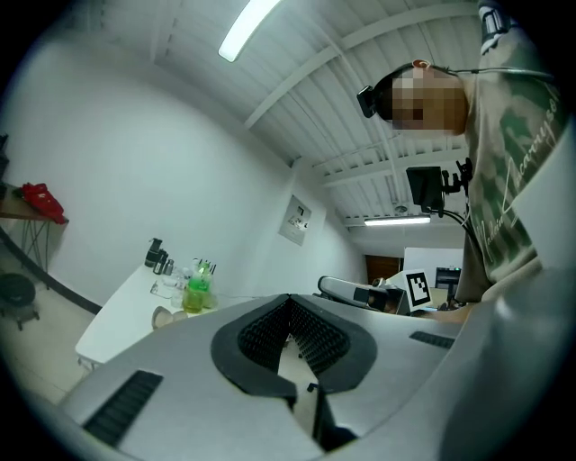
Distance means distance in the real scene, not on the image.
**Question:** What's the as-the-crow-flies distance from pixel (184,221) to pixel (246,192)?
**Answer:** 2.6 ft

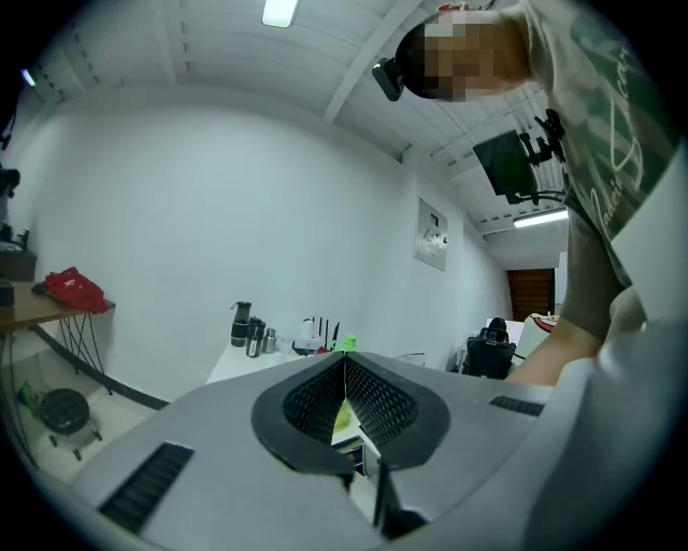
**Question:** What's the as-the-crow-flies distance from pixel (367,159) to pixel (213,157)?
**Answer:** 4.3 ft

